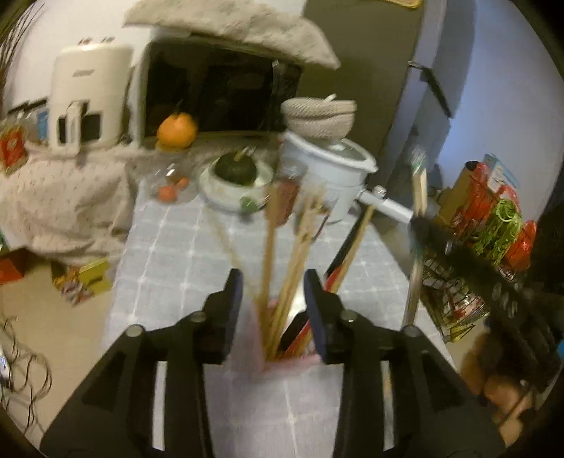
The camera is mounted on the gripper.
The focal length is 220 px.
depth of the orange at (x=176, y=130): 36.2 cm.
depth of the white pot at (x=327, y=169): 42.6 cm.
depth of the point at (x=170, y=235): 38.0 cm.
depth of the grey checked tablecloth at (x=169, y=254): 34.7 cm.
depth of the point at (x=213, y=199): 45.9 cm.
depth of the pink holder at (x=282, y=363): 16.9 cm.
